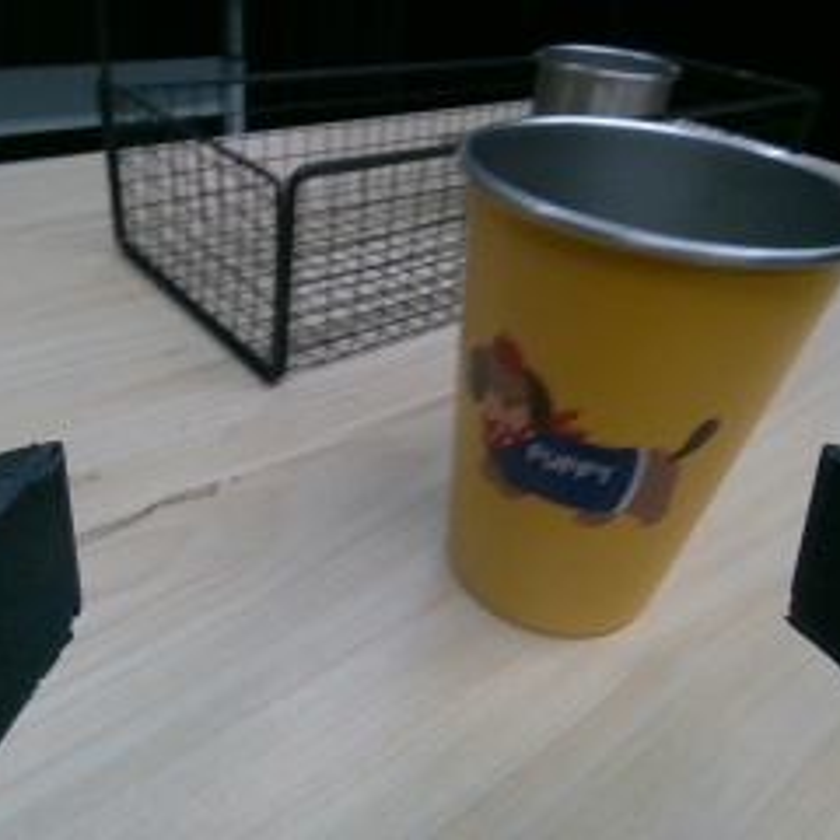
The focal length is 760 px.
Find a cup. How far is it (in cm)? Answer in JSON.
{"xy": [663, 243], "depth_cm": 12.3}
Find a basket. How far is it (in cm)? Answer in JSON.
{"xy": [288, 183], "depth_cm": 24.1}
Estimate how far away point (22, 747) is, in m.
0.17
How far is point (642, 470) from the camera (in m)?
0.16
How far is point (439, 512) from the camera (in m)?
0.24
